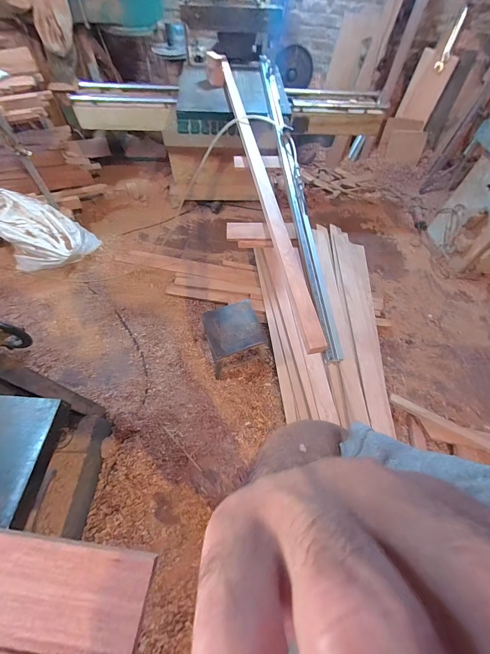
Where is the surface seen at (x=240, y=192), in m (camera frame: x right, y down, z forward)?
(-0.034, -1.107, 2.204)

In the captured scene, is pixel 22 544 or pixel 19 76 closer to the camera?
pixel 22 544

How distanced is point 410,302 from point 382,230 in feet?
2.52

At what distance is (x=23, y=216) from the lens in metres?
1.64

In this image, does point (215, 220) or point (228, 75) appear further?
point (215, 220)

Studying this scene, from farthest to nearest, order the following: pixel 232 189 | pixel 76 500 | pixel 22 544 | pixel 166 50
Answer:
pixel 232 189 > pixel 166 50 > pixel 76 500 > pixel 22 544

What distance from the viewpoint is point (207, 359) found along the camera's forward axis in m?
1.58

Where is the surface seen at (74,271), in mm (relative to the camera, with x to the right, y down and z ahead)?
(-1201, -393, 1876)

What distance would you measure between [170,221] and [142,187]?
1.615ft

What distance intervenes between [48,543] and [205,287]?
1.58m

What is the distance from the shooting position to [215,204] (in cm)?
230.5

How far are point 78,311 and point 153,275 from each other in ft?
1.76

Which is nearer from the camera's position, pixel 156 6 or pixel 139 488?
pixel 139 488

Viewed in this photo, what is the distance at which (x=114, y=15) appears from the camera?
1.79m

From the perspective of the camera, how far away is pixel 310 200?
2411 mm

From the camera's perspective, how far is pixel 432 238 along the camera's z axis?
2.20 m

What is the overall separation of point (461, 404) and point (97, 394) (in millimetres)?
2080

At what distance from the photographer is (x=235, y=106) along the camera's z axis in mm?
1333

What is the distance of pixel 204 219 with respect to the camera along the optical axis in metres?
2.26

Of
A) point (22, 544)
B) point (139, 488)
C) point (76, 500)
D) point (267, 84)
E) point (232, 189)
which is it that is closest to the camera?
point (22, 544)

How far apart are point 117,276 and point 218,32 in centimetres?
156.9

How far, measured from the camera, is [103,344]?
162.4cm

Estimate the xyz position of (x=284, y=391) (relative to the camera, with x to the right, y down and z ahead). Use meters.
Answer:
(0.220, 0.359, 1.477)
